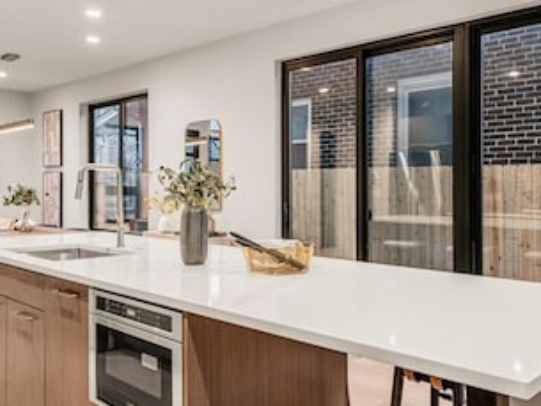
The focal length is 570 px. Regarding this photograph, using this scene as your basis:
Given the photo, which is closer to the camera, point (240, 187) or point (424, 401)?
point (424, 401)

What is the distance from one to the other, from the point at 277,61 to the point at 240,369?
3.53 meters

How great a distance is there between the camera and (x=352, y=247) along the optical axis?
4416mm

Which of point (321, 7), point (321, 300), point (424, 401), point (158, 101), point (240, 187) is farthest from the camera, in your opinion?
point (158, 101)

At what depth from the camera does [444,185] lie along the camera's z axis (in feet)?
12.3

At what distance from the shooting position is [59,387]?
228 centimetres

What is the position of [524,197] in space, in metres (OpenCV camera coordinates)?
(1.54, -0.03, 3.35)

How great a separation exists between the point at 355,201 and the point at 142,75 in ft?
10.6

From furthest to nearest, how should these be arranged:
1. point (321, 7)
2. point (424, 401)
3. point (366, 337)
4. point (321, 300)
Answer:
1. point (321, 7)
2. point (424, 401)
3. point (321, 300)
4. point (366, 337)

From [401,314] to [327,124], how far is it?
3297mm

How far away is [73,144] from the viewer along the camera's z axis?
7.67 meters

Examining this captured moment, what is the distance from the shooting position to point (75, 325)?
214cm

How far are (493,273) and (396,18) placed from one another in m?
1.87

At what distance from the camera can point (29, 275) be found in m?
2.48

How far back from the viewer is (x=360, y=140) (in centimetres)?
429

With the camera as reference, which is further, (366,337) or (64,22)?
(64,22)

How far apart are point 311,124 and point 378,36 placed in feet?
3.21

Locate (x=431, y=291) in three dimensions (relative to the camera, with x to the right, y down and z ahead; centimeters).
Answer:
(50, 27, 173)

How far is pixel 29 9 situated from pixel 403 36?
292 cm

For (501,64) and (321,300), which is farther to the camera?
(501,64)

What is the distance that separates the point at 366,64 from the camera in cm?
428

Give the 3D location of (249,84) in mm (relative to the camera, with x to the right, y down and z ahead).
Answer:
(-182, -1076, 5058)

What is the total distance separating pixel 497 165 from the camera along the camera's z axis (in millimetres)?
3475
